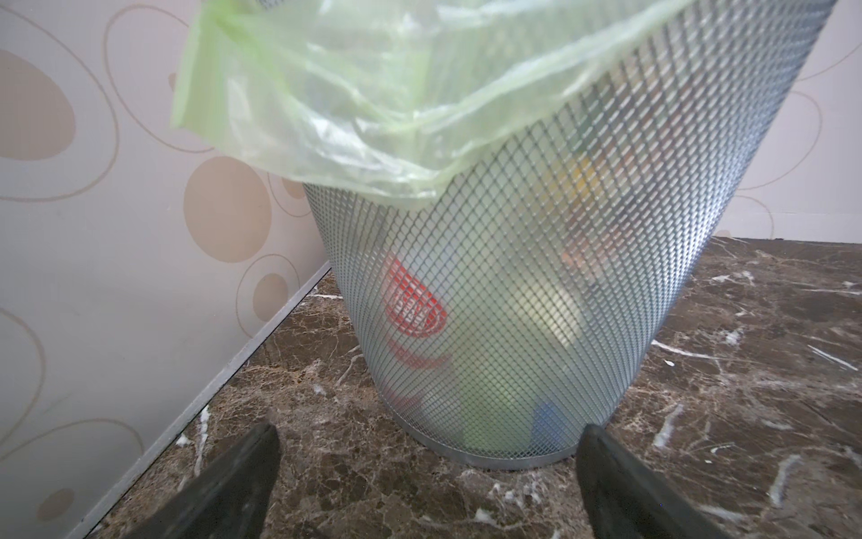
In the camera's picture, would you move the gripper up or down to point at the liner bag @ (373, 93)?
up
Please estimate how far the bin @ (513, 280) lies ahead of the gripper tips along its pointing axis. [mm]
32 millimeters
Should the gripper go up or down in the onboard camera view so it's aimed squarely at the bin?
up
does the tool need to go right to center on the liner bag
no
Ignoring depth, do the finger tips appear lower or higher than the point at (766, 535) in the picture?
higher
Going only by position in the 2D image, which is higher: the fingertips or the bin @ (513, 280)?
the bin @ (513, 280)
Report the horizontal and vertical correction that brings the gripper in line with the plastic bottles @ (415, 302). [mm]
left by 5 millimeters, up by 22 millimeters
